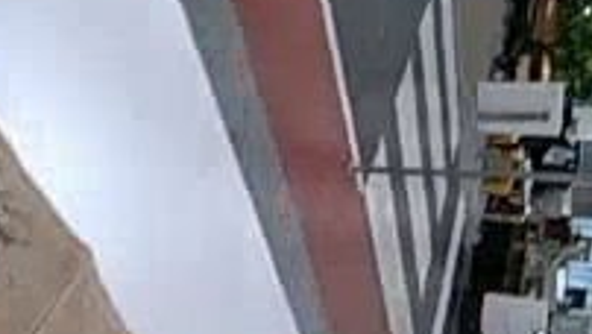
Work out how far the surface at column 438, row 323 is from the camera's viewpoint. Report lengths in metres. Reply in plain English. Looking through the camera, the surface at column 438, row 323 is about 6.734 m away.
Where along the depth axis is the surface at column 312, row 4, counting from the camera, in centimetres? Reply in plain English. In this image, the depth of the surface at column 312, row 4 is roughly 300.9 cm.
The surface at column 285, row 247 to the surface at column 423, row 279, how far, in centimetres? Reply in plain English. The surface at column 423, row 279 lies at a distance from the surface at column 285, row 247 of about 340.4 cm.
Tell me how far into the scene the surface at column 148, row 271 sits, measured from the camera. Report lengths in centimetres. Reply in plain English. From where the picture was taken, the surface at column 148, row 271 is about 42.9 cm away.
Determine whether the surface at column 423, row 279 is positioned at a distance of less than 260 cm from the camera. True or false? False.
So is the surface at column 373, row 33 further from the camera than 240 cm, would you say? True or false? True.
